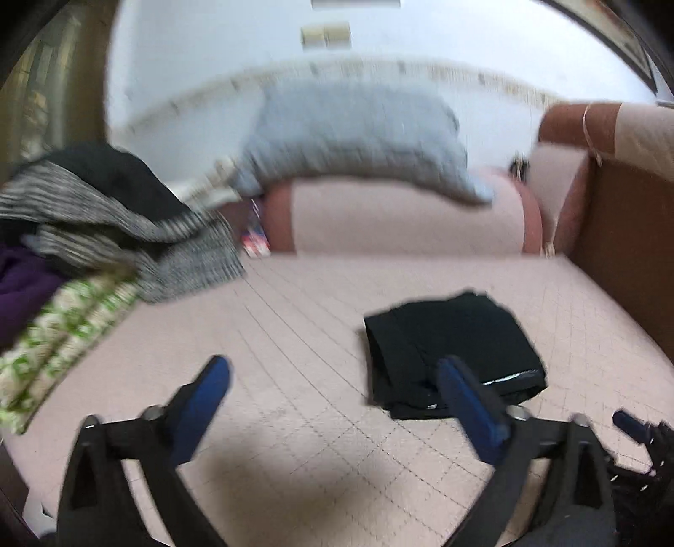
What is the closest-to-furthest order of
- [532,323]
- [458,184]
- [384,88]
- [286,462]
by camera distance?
[286,462] < [532,323] < [458,184] < [384,88]

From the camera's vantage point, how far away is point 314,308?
0.428 meters

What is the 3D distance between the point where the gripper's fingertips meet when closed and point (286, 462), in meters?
0.153

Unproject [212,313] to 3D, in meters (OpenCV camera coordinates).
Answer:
(-0.213, 0.053, 0.419)

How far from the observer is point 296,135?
0.573 m

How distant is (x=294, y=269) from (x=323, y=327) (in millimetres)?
226

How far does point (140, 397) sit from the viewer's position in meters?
0.241

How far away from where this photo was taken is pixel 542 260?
21.78 inches

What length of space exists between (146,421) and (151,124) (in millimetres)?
1239

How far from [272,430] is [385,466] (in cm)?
11.7

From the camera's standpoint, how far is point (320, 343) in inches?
13.79

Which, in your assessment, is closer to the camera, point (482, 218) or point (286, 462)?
point (286, 462)

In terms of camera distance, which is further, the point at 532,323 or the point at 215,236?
the point at 215,236

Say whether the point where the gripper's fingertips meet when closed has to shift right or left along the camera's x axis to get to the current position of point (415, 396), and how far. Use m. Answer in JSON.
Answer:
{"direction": "right", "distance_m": 0.078}

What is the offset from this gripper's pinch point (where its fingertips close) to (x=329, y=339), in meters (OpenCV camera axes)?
(-0.007, 0.044, 0.225)

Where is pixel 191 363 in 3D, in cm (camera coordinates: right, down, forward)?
(-19.8, 11.1, 30.7)

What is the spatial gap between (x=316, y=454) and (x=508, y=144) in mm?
1072

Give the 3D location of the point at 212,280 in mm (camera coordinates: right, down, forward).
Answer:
(-259, -5, 508)

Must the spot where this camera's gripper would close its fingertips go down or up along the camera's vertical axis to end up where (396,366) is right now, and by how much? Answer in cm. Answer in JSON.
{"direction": "down", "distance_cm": 5.0}

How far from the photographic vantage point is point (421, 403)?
220 mm

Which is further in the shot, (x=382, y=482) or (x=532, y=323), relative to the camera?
(x=532, y=323)

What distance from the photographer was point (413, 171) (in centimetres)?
55.8

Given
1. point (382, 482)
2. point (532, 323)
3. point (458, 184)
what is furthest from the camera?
point (458, 184)

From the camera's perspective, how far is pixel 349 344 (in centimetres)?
34.6

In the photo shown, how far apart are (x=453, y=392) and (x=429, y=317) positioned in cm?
22.2

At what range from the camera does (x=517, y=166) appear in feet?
2.306

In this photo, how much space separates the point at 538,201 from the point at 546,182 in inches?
3.06
